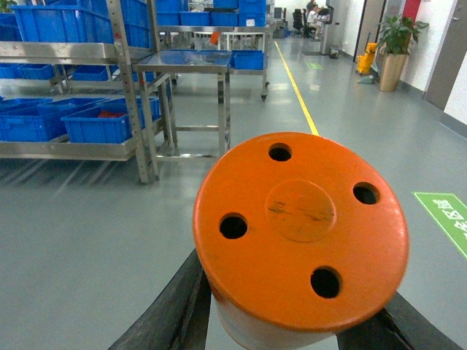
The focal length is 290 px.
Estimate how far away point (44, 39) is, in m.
1.412
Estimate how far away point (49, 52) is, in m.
1.434
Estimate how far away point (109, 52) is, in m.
1.484
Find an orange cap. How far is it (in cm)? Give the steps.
Location: (300, 219)
Edge pixels: (198, 194), (403, 271)
Size in the image = √((403 - 198)² + (271 - 194)²) = 219 px
Physical size ≈ 4.8 cm
Depth = focal length × physical size / size in the image = 290 × 4.8 / 219 = 6.4 cm
